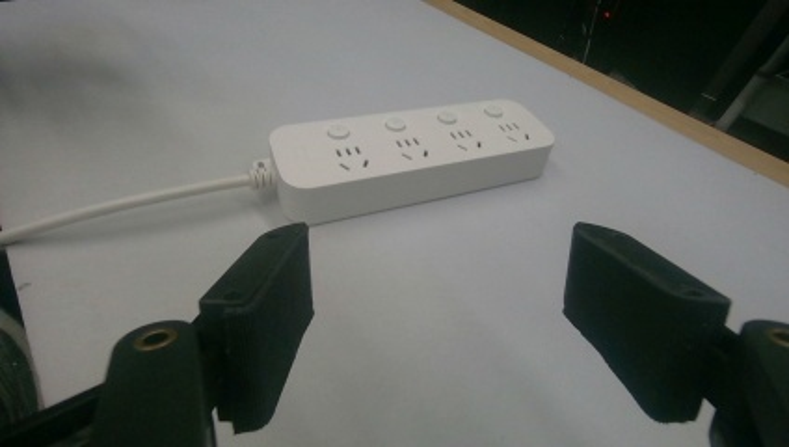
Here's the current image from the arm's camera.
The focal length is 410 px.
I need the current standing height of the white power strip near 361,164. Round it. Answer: 3 centimeters
